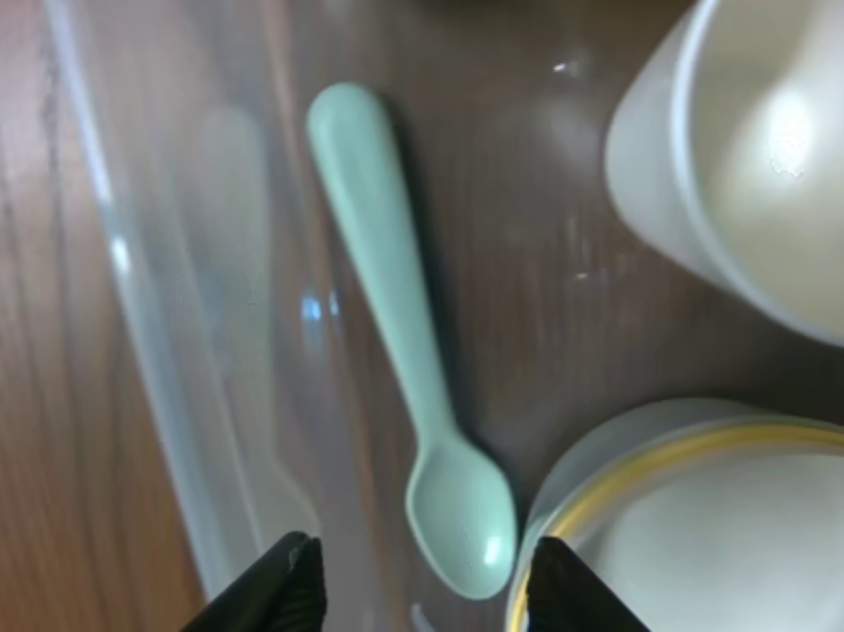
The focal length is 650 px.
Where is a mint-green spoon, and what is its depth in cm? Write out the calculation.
Location: (407, 337)
Endpoints: (350, 84), (484, 598)
Size in pixels = √((484 − 350)² + (598 − 84)²) = 531 px
Actual size ≈ 16.3 cm
Distance = focal length × actual size ÷ size in pixels = 650 × 16.3 ÷ 531 = 20.0 cm
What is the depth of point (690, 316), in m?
0.198
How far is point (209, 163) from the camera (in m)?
0.190
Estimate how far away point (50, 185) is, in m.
0.193
